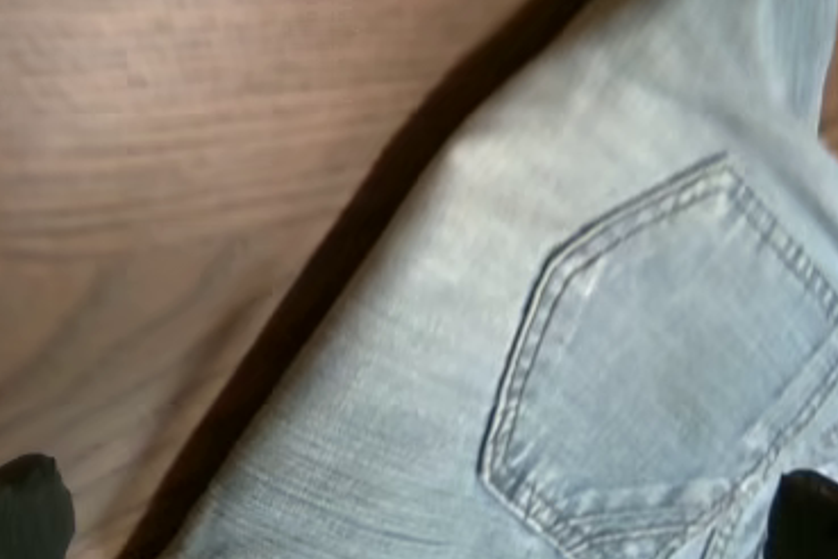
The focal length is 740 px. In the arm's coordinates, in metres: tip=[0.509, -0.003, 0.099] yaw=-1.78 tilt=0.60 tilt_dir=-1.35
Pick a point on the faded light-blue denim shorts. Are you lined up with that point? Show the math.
Faded light-blue denim shorts: pixel (623, 335)
Going straight down, the gripper lands at: (191, 290)
Gap right in the picture ≈ 0.119 m
Gap up in the picture ≈ -0.023 m
Picture right, in the arm's axes = (cos(yaw), sin(yaw)) = (cos(-1.78), sin(-1.78)) = (-0.208, -0.978)
Picture up, in the arm's axes = (-sin(yaw), cos(yaw)) = (0.978, -0.208)
Move = gap right · picture right + gap up · picture up = 0.119 · (-0.208, -0.978) + (-0.023) · (0.978, -0.208) = (-0.047, -0.112) m
New position = tip + move = (0.509, -0.003) + (-0.047, -0.112) = (0.462, -0.115) m
Length of the move = √((-0.047)² + (-0.112)²) = 0.121 m
Lined up (within 0.02 m)? 0.121 ≥ 0.02, so no
